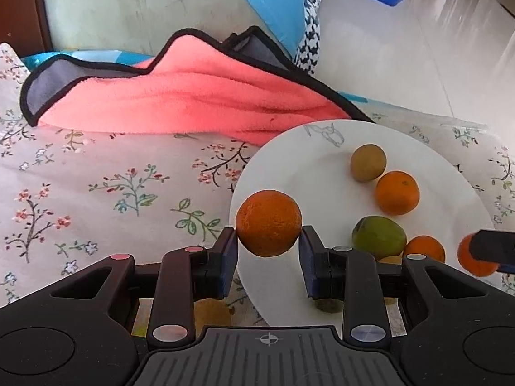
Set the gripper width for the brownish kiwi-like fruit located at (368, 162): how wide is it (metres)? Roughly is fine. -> 0.03
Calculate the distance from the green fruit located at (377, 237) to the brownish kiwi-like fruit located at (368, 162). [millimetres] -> 64
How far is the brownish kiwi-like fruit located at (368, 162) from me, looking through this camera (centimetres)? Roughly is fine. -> 24
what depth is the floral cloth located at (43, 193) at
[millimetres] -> 205
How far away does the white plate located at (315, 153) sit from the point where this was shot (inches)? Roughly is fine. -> 10
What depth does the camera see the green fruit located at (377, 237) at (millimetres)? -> 192
